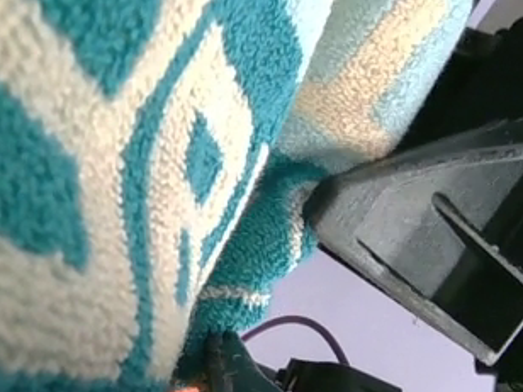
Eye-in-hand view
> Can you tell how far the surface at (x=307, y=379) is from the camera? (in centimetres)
46.4 cm
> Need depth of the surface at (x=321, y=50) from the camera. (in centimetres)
14.6 cm
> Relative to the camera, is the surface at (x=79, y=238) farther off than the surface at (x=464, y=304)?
nope
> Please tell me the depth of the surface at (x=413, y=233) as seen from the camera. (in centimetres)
16.3 cm
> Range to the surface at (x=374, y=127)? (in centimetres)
15.9 cm
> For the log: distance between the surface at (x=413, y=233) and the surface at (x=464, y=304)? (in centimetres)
3.4 cm
